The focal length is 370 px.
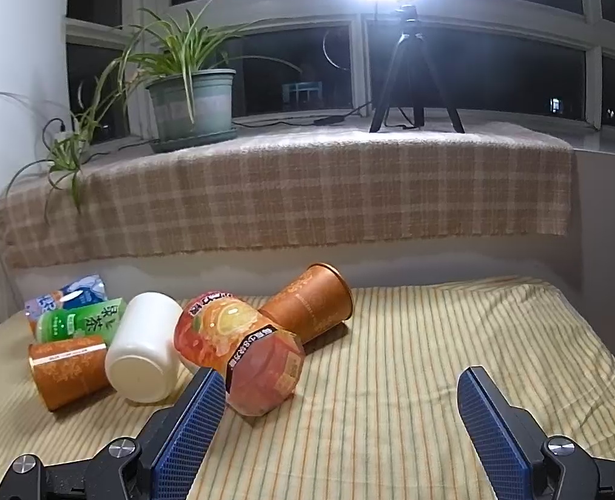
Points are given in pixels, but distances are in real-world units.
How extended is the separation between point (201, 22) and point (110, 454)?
1261 millimetres

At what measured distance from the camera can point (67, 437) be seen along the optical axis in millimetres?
266

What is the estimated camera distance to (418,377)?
317 millimetres

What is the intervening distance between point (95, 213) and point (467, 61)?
115.8 cm

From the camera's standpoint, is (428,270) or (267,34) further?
(267,34)

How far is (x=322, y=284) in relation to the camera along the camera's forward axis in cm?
37.8

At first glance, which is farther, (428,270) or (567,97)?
(567,97)

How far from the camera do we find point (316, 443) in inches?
10.27

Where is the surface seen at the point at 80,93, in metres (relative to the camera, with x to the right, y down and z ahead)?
(-0.610, -0.419, 0.796)

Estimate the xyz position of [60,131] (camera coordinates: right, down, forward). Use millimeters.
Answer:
(-540, -260, 652)

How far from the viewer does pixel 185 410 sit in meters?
0.090

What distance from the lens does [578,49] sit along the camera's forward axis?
95.7 cm

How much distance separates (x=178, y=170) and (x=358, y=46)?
2.778ft

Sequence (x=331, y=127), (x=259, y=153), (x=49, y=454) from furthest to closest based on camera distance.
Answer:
(x=331, y=127)
(x=259, y=153)
(x=49, y=454)

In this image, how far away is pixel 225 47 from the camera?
110.7cm

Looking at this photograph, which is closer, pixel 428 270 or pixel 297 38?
pixel 428 270

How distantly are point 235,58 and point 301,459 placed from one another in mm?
1213

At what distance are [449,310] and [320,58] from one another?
0.985 meters

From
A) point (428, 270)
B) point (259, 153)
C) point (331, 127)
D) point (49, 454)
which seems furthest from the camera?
point (331, 127)

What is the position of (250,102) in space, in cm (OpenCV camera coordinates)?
(-20.0, -49.8, 118.5)

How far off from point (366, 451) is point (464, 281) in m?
0.282

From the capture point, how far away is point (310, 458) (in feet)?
0.810

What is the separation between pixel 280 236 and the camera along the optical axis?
476mm
